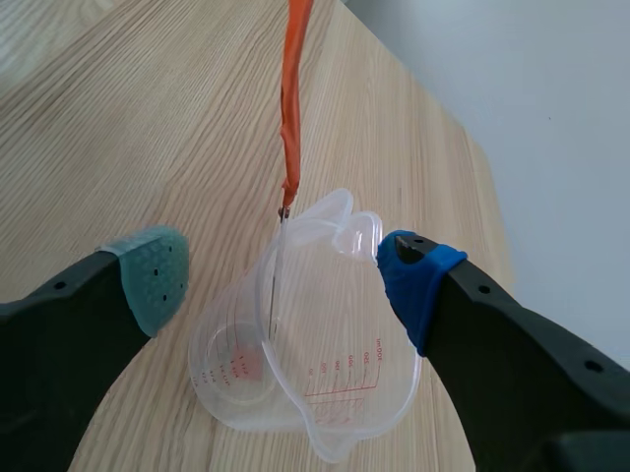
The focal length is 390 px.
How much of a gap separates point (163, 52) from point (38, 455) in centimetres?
28.7

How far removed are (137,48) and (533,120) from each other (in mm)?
724

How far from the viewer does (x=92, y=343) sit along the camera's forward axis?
0.09 meters

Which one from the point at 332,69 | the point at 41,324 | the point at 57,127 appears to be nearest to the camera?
the point at 41,324

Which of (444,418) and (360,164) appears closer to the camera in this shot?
(444,418)

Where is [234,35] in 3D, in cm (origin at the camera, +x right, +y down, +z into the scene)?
(-8.1, -18.5, 35.7)

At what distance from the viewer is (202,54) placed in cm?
31.6

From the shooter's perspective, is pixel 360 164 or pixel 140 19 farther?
pixel 360 164

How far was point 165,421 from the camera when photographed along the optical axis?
0.18 m

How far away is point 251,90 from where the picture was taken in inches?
13.34

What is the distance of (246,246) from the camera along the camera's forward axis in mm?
262

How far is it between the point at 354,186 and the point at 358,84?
182mm

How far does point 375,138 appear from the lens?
458mm

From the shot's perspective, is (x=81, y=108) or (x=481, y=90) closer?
(x=81, y=108)

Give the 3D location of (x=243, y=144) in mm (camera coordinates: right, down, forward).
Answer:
(-61, -71, 304)

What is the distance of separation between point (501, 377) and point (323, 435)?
0.08 meters

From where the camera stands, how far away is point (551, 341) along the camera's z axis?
71 mm

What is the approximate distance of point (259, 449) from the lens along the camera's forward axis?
8.10 inches

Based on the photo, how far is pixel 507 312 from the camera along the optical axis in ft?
0.26

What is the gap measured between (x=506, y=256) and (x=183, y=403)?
20.61 inches

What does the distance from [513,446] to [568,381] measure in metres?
0.02

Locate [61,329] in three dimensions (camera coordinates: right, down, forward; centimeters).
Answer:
(-5.5, 2.1, 8.1)

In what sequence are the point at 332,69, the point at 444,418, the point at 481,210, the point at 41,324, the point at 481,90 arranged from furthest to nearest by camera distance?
the point at 481,90
the point at 481,210
the point at 332,69
the point at 444,418
the point at 41,324
